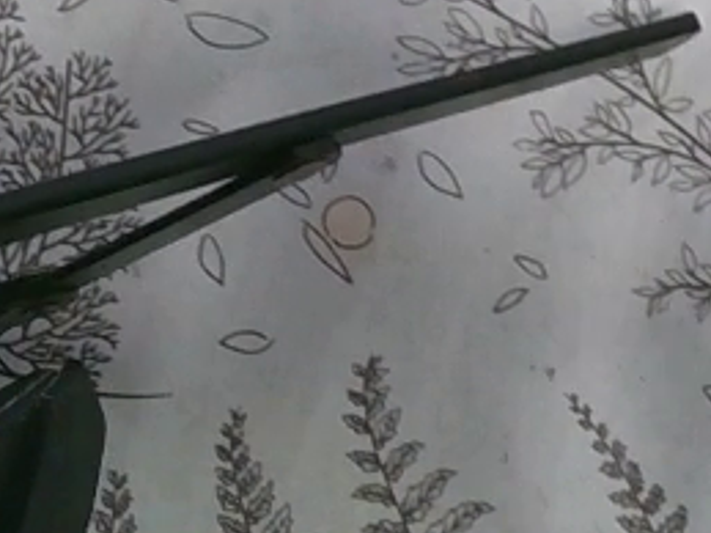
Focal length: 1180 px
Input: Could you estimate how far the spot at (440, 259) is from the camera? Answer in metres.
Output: 0.16 m
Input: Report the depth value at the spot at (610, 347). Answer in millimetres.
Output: 162 mm
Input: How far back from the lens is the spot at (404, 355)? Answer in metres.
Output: 0.16 m
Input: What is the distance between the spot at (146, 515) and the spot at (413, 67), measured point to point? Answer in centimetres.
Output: 7 cm
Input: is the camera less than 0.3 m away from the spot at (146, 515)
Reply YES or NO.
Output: YES
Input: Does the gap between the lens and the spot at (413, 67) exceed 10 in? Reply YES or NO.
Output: NO
